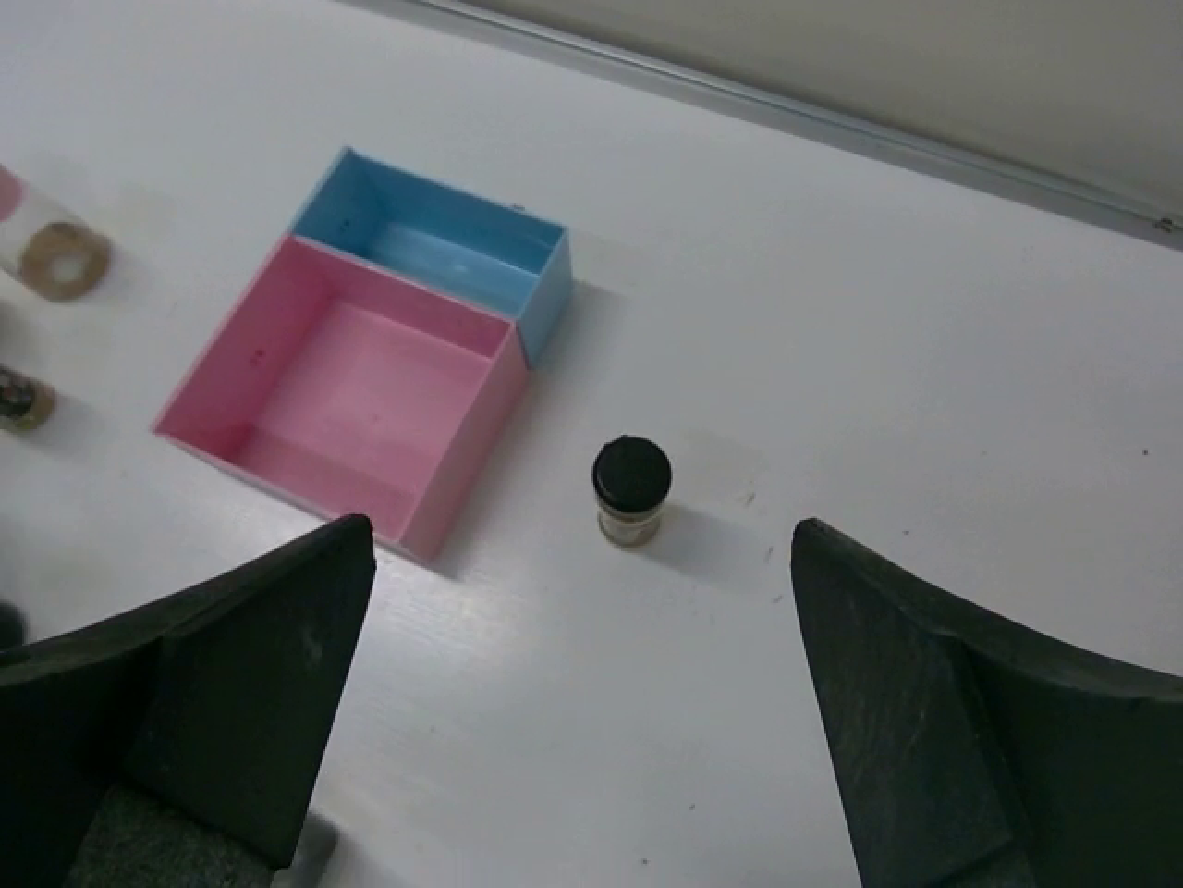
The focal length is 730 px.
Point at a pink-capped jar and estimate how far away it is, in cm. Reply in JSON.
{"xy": [50, 250], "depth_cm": 50.2}
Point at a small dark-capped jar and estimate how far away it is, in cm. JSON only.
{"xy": [631, 472], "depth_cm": 36.7}
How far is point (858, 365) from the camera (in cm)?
49.5
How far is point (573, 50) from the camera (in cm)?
60.6
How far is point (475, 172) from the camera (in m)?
0.559
